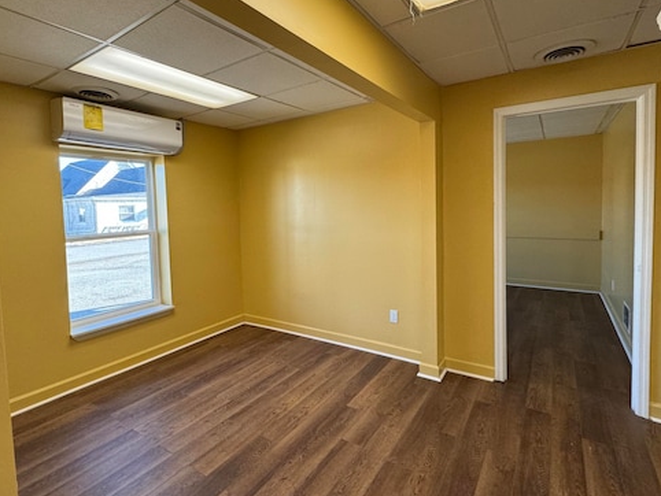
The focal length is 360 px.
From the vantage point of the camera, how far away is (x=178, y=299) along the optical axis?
3.65 m

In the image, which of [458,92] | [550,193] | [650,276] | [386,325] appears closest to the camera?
[650,276]

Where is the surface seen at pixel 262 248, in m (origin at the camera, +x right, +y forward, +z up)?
(-0.82, 4.21, 0.02)

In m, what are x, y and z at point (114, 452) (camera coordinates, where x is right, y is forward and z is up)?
(-1.30, 2.18, -1.21)

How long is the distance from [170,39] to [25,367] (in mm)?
2545

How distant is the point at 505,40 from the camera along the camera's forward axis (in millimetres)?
2055

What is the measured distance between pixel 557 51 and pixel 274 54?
5.84 ft

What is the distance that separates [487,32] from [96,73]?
247cm

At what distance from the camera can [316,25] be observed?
1.39 meters

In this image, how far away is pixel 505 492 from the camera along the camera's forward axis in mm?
1904

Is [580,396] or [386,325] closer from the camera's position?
[580,396]

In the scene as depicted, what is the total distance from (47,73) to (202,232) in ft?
6.49

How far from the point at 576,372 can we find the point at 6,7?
434cm

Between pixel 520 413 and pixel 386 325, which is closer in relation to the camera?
pixel 520 413

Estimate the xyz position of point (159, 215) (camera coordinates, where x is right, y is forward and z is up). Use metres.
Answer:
(-1.73, 3.51, 0.34)

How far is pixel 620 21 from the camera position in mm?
1886

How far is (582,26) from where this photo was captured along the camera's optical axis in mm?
1925

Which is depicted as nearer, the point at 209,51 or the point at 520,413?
the point at 209,51

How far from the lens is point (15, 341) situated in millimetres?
2521

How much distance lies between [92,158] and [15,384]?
1.82 meters

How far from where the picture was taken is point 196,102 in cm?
295

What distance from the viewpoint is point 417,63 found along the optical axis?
2.38 metres

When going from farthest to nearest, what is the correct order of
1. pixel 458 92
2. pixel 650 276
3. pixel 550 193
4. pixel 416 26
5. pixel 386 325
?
pixel 550 193 → pixel 386 325 → pixel 458 92 → pixel 650 276 → pixel 416 26
